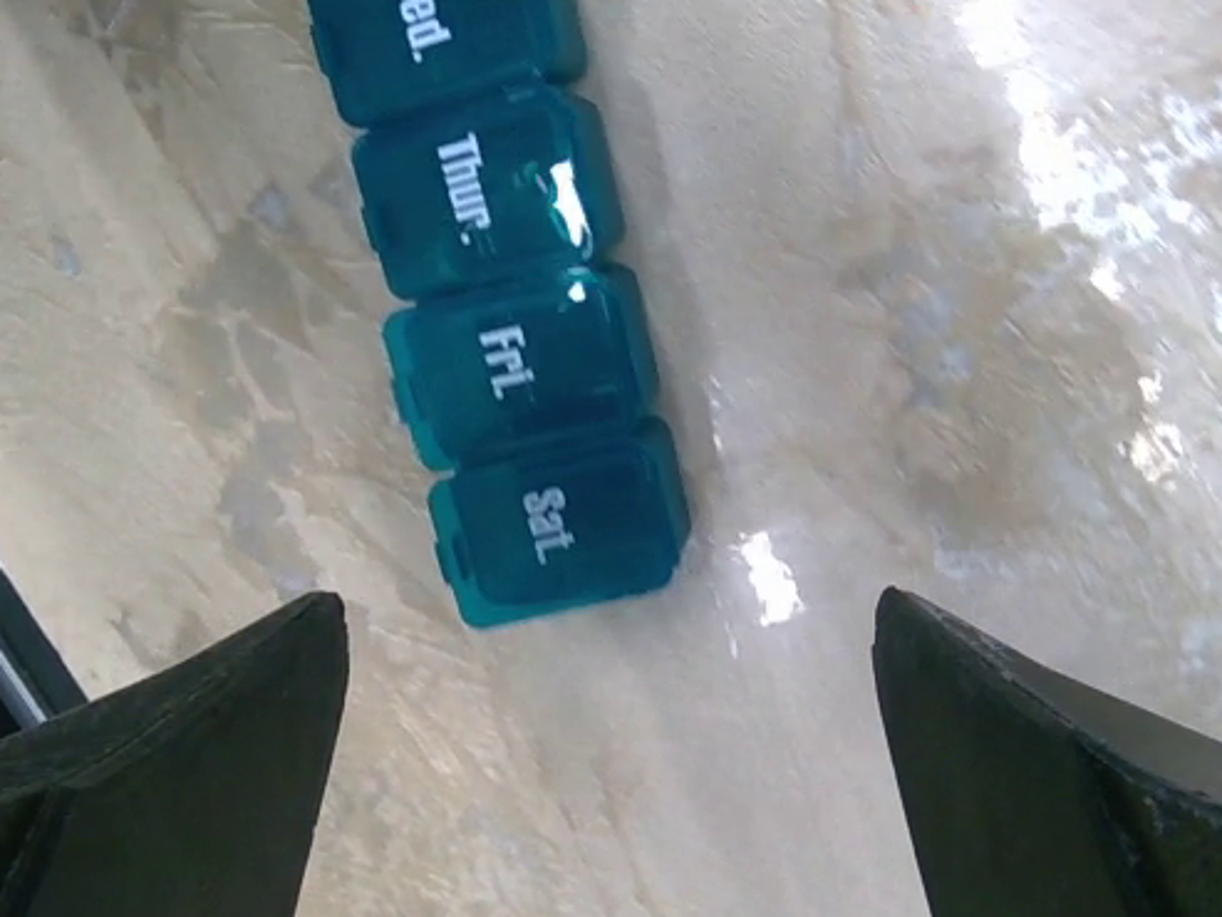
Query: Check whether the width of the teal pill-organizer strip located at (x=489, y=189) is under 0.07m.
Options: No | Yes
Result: Yes
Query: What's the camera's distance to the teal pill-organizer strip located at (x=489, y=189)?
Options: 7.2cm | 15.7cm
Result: 15.7cm
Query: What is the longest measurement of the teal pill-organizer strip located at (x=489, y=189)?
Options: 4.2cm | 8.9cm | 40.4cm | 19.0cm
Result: 4.2cm
